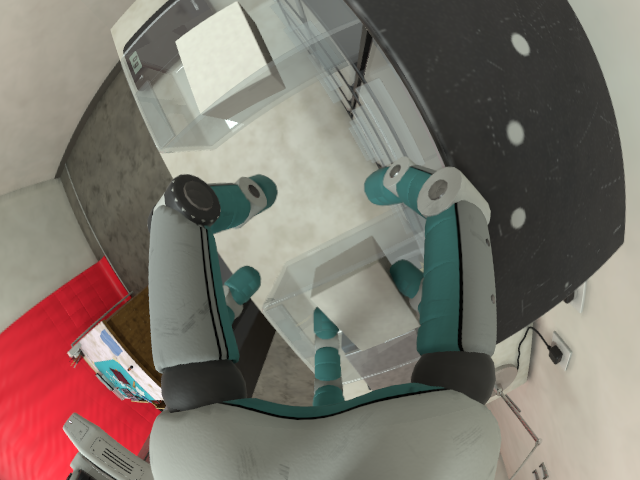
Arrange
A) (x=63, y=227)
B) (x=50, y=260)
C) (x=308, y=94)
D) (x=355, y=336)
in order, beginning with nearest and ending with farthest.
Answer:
1. (x=355, y=336)
2. (x=308, y=94)
3. (x=50, y=260)
4. (x=63, y=227)

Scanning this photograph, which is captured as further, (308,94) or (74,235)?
(74,235)

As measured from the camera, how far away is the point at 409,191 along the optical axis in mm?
79

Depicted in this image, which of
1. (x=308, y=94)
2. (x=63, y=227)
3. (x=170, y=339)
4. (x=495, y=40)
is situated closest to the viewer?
(x=170, y=339)

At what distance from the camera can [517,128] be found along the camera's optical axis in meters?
0.08

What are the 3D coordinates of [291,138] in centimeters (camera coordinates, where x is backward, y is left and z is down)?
(-37.1, 4.7, -16.6)

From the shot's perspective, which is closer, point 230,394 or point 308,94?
point 230,394

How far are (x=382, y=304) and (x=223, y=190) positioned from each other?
11.7cm

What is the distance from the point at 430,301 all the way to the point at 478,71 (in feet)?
0.33

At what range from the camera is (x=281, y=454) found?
27 millimetres

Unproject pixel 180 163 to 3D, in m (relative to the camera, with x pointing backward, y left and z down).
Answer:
(-0.400, 0.272, -0.149)

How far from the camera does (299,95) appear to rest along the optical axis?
0.34 meters

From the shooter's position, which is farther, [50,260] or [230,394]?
[50,260]

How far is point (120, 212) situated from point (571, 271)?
7.152ft

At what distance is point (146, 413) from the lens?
1352mm

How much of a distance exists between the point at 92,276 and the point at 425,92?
2.56 m

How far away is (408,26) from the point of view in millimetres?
69

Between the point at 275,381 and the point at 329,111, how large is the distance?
6.970 feet

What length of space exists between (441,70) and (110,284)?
2590 mm

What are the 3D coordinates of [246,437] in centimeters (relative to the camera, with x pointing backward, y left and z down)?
(-2.8, 1.2, 3.1)

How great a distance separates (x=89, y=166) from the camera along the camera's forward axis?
4.290ft

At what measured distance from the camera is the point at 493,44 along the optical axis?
6.4 centimetres

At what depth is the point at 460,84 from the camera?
7.5cm
